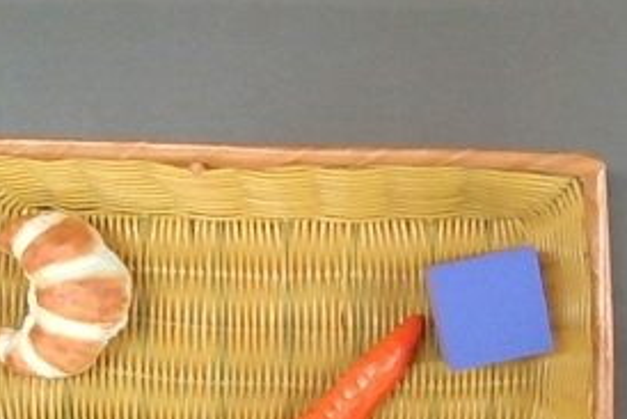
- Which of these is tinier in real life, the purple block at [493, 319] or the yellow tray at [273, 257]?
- the purple block
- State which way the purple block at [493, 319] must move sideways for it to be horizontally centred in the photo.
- left
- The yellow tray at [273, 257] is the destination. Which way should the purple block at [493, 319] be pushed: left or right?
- left
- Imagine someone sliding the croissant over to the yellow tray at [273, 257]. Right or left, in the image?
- right
